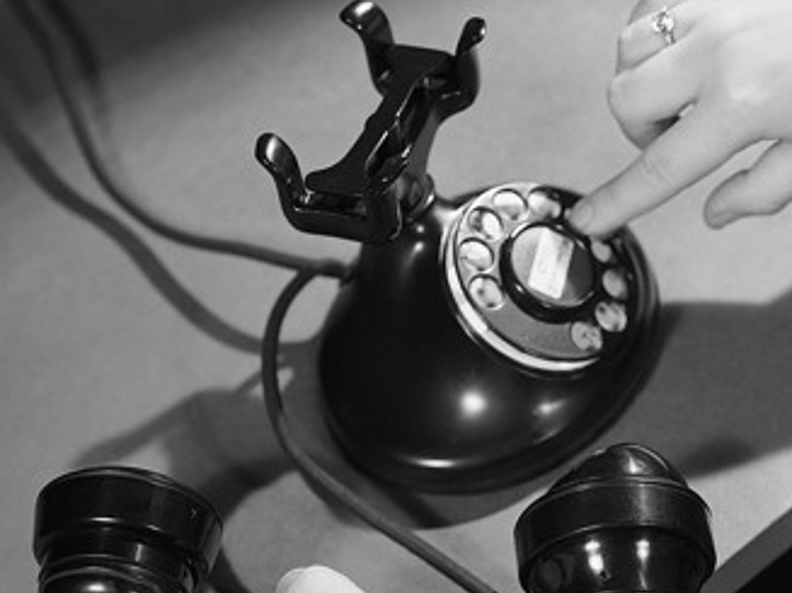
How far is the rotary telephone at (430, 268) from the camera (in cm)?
71.4
